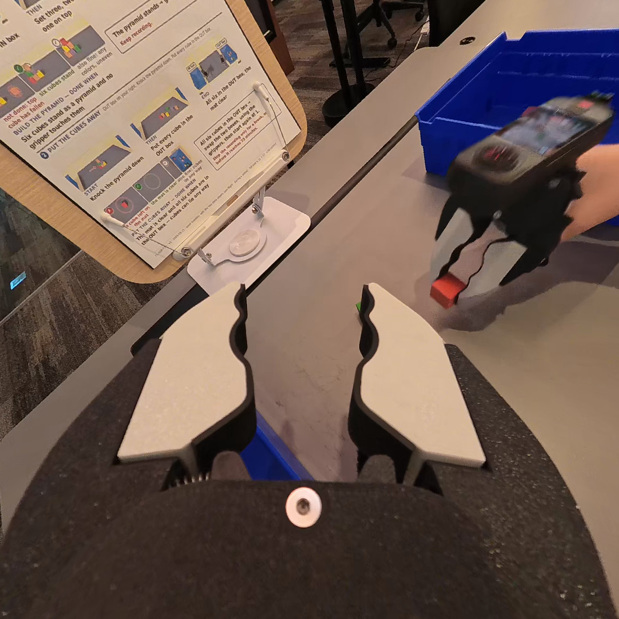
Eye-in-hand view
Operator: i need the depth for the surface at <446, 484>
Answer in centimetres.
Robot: 5.8
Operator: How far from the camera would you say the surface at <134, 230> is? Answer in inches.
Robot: 13.5
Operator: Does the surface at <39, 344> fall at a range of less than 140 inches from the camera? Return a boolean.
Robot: true
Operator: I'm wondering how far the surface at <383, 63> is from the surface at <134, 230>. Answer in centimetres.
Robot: 257.5
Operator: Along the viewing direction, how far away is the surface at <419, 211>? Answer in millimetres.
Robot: 457
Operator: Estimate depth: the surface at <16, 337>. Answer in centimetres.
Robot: 200.8
